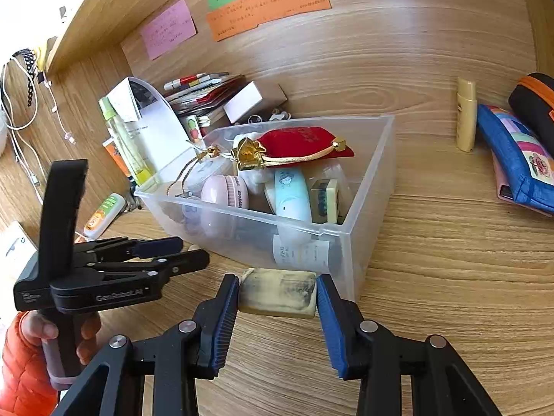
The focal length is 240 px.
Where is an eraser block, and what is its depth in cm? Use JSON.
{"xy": [277, 293], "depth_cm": 11.4}
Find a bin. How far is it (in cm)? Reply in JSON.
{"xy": [371, 182], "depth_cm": 13.0}
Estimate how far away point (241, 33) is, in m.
0.29
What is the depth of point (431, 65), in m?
0.22
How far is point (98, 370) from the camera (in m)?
0.05
